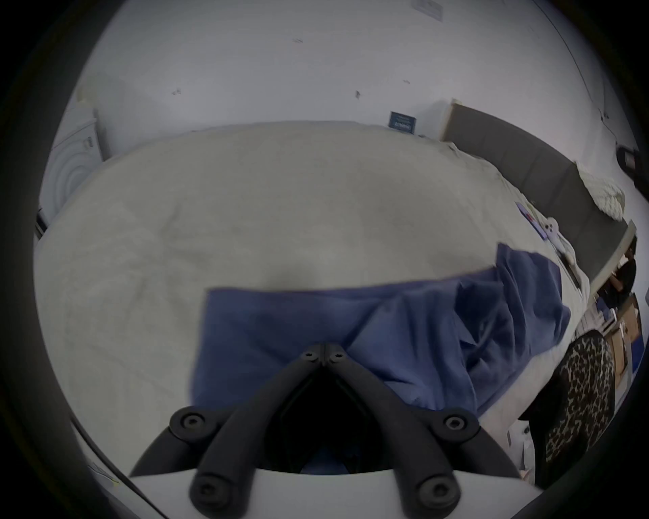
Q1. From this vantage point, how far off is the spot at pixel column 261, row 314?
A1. 5.3 inches or so.

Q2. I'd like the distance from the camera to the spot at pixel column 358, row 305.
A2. About 5.7 inches from the camera.

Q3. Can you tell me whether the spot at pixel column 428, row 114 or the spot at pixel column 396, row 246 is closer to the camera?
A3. Pretty sure it's the spot at pixel column 396, row 246.

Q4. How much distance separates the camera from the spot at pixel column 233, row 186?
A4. I'd say 9.9 inches.

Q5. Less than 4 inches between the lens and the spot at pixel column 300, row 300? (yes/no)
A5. No

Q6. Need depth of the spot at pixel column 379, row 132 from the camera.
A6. It's 27.0 inches away.

